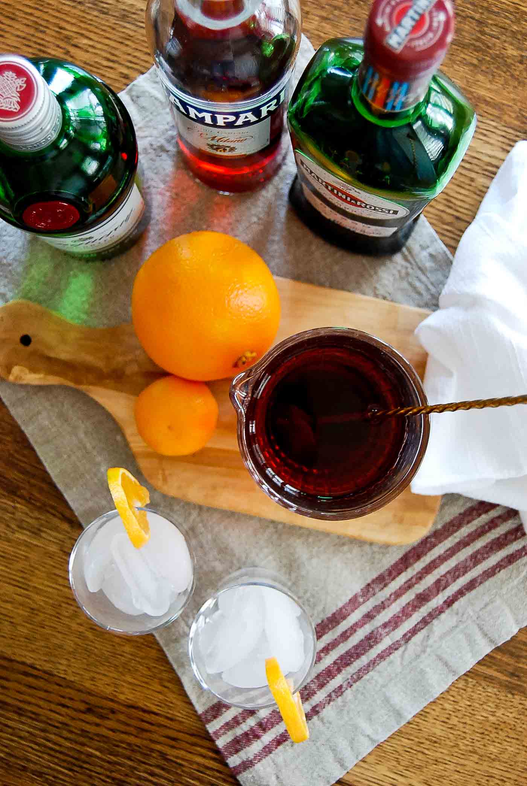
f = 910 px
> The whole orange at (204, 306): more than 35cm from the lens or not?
Yep.
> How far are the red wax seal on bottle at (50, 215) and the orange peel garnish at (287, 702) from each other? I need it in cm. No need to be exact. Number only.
28
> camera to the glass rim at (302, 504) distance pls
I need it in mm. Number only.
484
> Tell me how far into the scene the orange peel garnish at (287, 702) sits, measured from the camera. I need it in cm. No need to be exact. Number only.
47
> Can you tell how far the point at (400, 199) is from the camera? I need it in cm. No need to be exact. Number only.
46
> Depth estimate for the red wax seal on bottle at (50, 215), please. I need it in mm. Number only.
471
